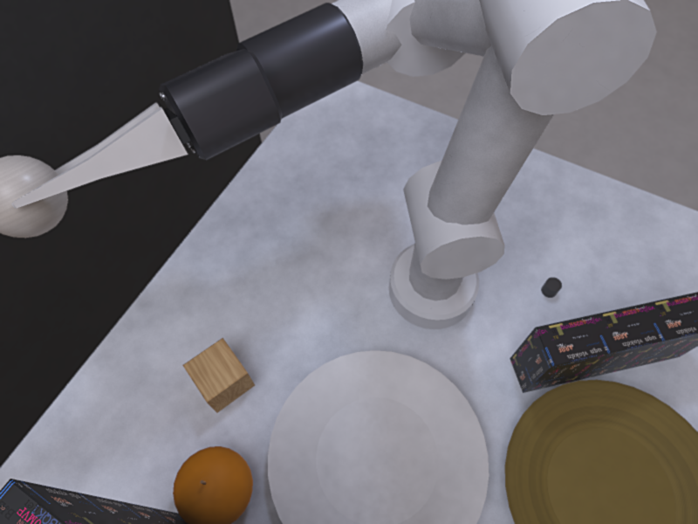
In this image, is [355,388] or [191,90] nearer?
[191,90]

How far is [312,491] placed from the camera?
19.55 inches

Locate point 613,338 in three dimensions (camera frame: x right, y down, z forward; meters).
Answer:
(0.239, 0.069, 0.477)

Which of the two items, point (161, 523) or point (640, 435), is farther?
point (640, 435)

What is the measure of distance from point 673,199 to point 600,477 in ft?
4.242

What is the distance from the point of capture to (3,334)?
663mm

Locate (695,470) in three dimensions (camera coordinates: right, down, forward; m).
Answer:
(0.327, 0.196, 0.497)

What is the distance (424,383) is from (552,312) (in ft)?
0.568

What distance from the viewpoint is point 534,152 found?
69.9cm

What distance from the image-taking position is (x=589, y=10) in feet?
0.812

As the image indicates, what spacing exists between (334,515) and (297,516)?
0.115ft

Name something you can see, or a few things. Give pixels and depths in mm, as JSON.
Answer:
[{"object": "box", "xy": [607, 342], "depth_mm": 475}, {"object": "plate", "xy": [377, 446], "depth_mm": 518}]

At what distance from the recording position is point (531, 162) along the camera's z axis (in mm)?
690

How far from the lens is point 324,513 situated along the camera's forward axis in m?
0.487

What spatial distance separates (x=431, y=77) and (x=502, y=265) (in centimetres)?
131.0

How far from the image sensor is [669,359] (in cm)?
56.2

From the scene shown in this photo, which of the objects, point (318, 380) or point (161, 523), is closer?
point (161, 523)

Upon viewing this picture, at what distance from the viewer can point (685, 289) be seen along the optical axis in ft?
1.973
